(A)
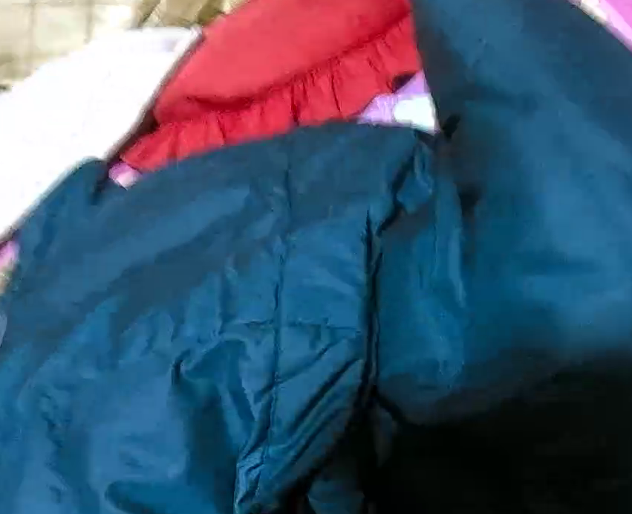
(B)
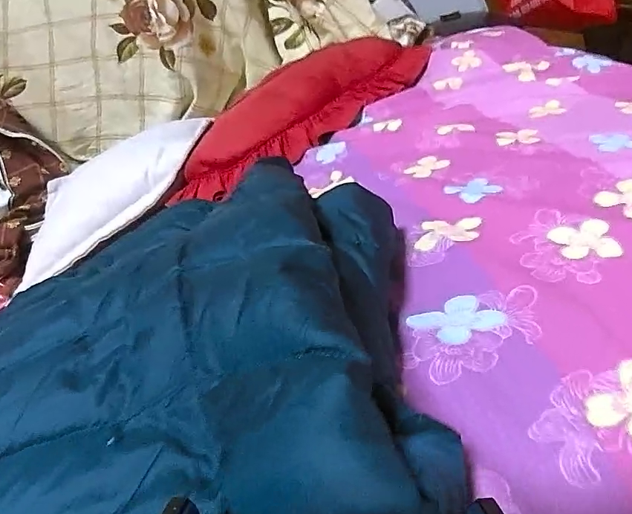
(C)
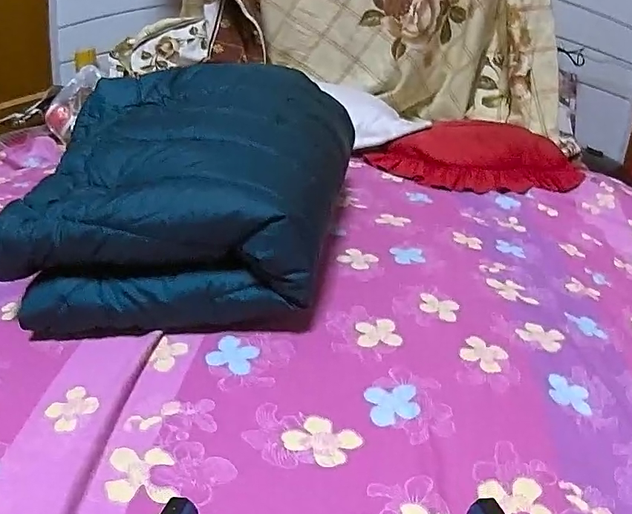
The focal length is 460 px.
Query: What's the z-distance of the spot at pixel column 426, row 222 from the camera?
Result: 571 millimetres.
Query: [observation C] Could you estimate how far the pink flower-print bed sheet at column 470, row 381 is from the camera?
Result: 308 millimetres.
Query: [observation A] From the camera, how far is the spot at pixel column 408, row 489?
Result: 106 millimetres.
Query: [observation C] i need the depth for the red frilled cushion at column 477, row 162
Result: 720 millimetres.
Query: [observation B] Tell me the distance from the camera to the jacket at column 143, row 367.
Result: 179 millimetres.
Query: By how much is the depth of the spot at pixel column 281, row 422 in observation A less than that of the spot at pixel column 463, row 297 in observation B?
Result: 112 millimetres.
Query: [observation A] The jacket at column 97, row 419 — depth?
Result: 154 millimetres.
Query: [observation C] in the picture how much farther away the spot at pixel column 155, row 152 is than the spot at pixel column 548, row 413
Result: 82 millimetres.
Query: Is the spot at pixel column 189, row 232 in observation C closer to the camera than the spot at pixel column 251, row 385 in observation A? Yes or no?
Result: No.
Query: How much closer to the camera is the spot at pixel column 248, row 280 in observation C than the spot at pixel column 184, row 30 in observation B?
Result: 510 millimetres.
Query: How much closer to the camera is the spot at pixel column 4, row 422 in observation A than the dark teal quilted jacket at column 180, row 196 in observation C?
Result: 128 millimetres.
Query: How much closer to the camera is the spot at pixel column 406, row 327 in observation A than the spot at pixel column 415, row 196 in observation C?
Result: 520 millimetres.
